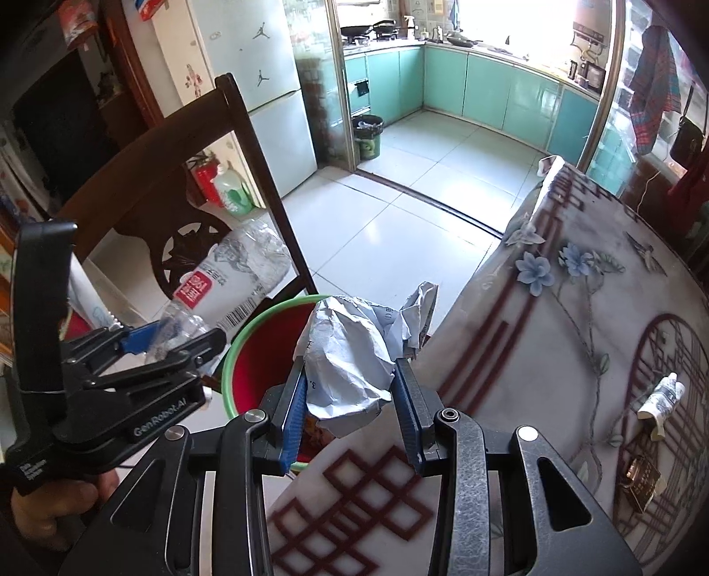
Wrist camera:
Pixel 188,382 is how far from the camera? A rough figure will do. about 11 centimetres
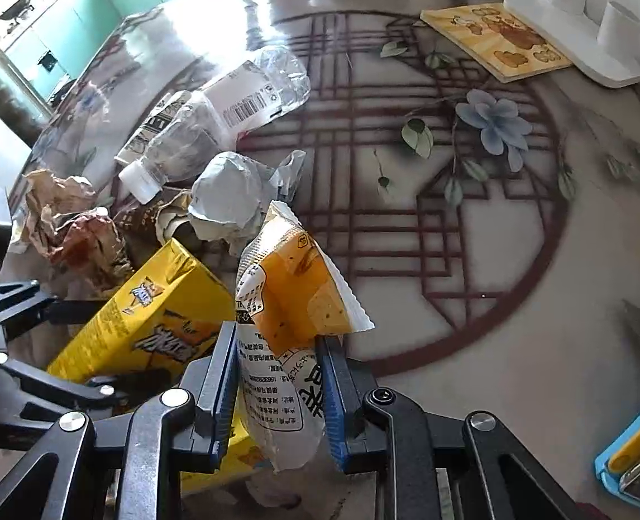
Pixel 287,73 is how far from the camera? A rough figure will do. about 24 centimetres
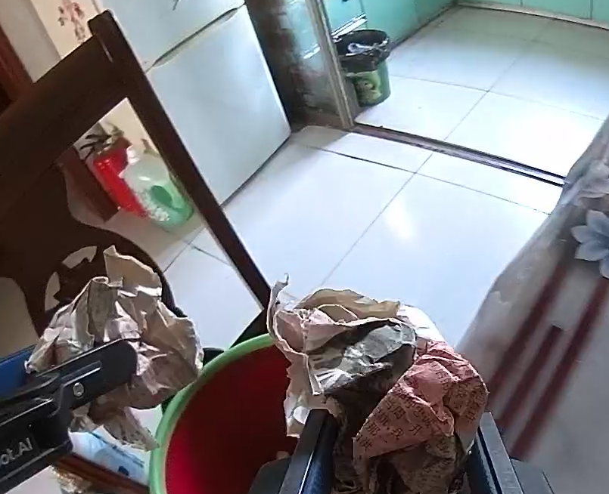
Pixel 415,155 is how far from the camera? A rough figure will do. about 158 centimetres
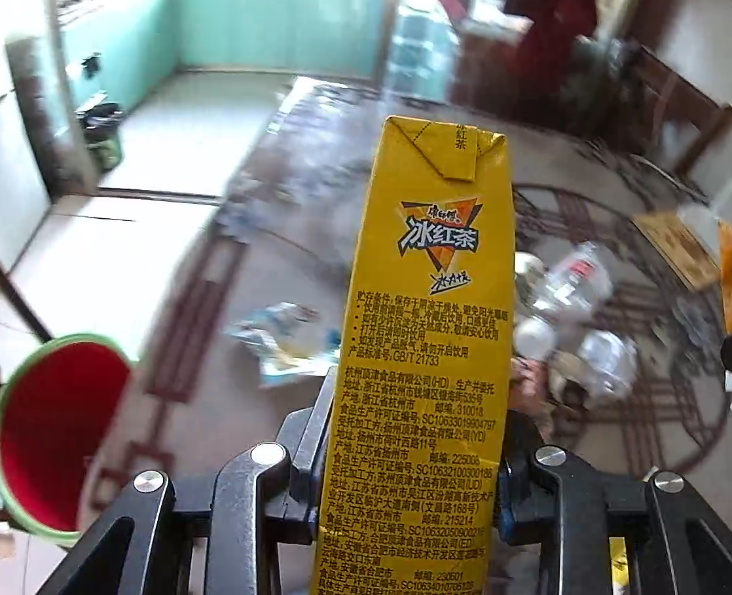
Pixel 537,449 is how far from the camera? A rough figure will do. about 8 centimetres
